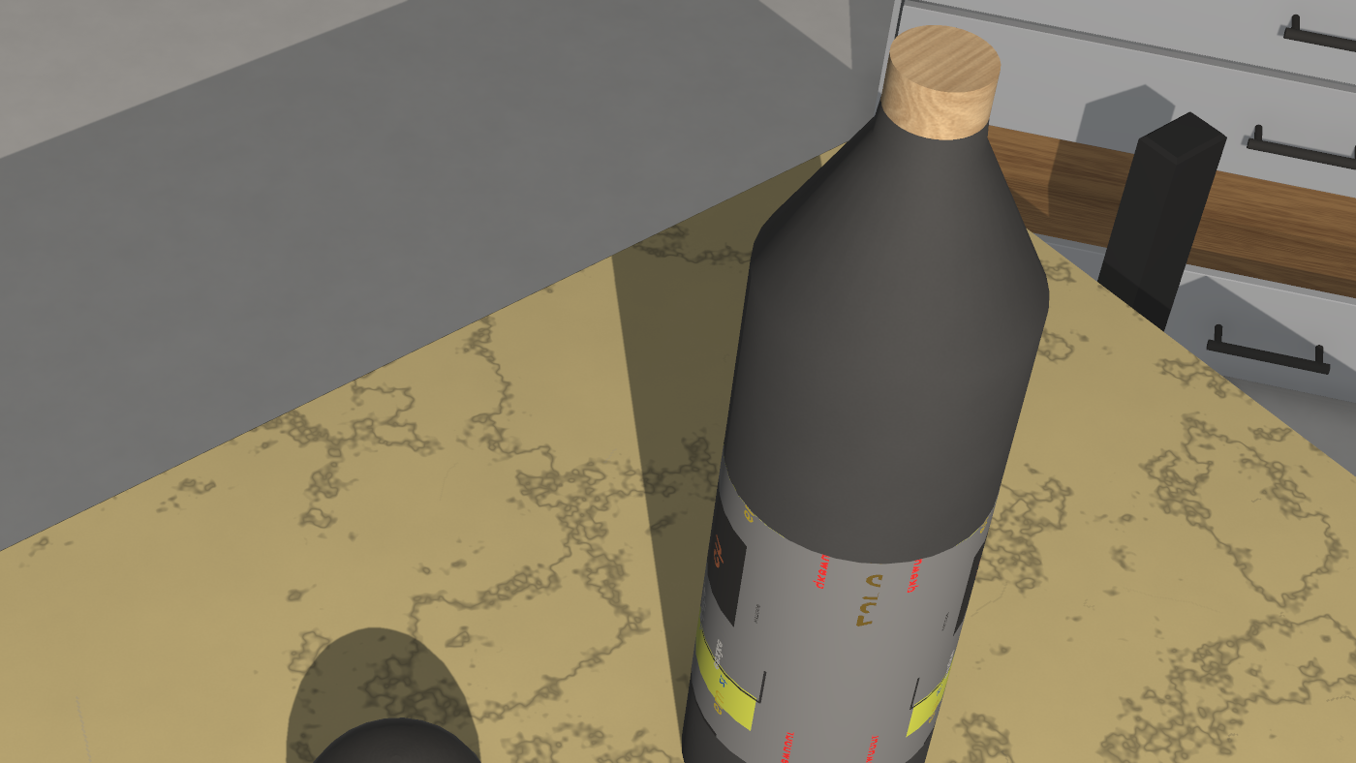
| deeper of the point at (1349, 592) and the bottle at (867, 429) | point at (1349, 592) |
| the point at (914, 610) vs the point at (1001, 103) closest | point at (914, 610) |
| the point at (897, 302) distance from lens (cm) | 62 |
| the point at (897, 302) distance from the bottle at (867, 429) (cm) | 4 |
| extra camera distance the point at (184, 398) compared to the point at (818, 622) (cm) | 150 |
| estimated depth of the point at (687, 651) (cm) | 85 |
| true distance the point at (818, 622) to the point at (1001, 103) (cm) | 172 |
